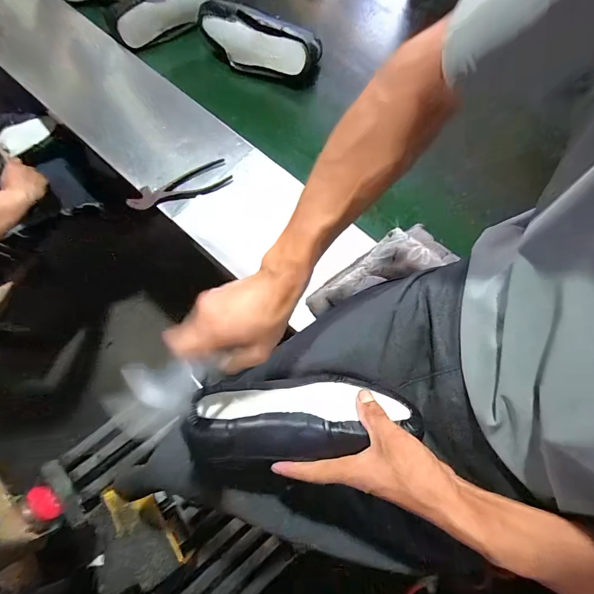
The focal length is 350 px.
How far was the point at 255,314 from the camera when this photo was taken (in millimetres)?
348

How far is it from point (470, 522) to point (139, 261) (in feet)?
3.508

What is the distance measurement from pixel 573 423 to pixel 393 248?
0.359 m

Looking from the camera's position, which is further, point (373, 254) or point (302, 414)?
point (373, 254)

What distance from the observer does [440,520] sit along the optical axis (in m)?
0.308

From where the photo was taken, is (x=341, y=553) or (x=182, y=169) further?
(x=182, y=169)

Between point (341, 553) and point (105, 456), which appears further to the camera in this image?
point (105, 456)

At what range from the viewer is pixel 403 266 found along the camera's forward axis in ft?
1.849

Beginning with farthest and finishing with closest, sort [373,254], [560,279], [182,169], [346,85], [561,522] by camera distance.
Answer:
[346,85], [182,169], [373,254], [561,522], [560,279]

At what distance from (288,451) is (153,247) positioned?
35.08 inches

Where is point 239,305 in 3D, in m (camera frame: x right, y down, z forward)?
(-0.058, 0.009, 0.355)

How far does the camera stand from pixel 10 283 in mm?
933

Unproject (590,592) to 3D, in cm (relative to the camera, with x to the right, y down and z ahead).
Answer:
(22.8, 22.9, 27.2)

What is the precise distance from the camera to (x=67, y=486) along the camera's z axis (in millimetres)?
911

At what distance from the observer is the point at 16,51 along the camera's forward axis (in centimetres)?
114.7

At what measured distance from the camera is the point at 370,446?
35.2 cm

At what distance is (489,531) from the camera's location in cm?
29.5

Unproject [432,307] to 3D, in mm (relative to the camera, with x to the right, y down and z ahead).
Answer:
(156, 12, 405)

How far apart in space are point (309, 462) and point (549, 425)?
0.220 meters

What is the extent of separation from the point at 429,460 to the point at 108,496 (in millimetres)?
779

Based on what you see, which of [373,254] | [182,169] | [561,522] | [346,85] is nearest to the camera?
[561,522]

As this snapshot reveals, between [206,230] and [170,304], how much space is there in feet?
2.046

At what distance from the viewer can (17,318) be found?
0.992 meters
